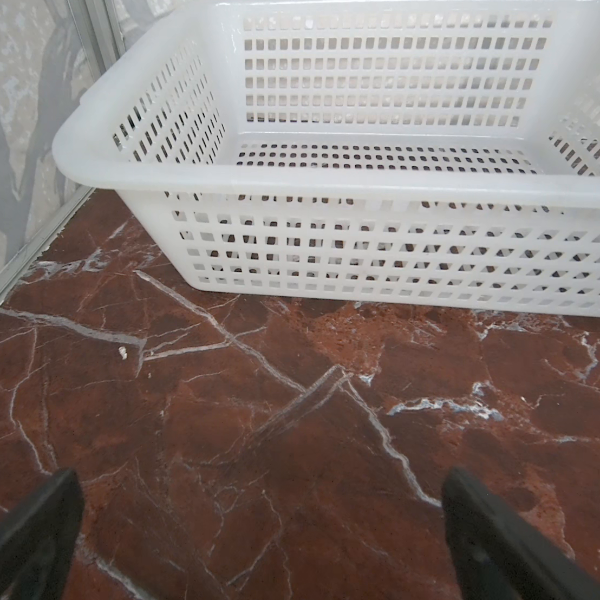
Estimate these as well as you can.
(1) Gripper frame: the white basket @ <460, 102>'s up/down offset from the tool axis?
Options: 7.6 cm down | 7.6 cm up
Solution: 7.6 cm up
